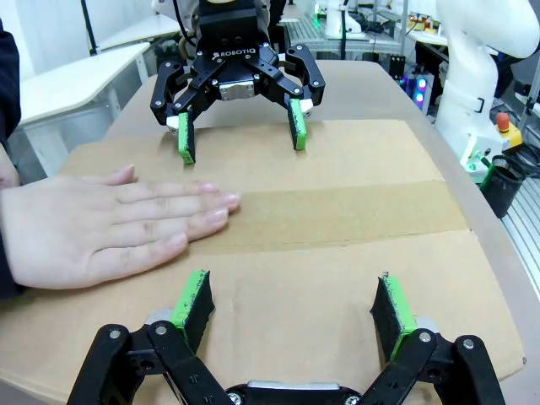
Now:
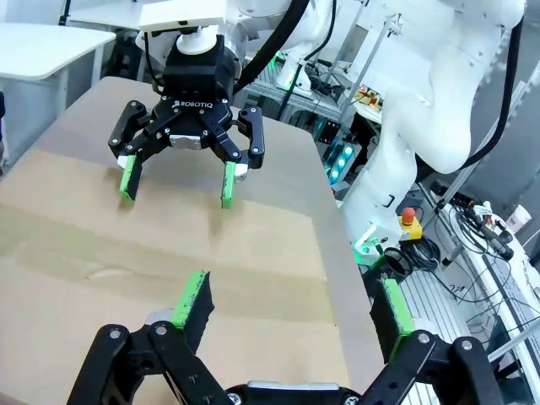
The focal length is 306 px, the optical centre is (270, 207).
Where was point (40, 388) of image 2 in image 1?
hidden
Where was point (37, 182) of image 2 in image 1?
[89, 170]
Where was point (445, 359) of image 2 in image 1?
on the gripper
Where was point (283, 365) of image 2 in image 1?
hidden
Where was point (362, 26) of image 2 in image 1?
out of view
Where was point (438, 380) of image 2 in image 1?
on the gripper
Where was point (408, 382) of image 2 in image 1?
on the gripper
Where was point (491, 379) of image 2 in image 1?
on the gripper
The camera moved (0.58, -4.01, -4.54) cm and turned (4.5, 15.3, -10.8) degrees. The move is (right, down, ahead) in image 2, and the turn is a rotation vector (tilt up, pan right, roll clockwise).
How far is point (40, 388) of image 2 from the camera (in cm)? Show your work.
Same point in image 1: hidden, so can't triangulate
Depth by eye ≈ 15.9 cm
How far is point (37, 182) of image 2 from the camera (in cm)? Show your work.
Same point in image 1: (89, 170)
Lens distortion: too large to triangulate
Depth by eye ≈ 31.3 cm
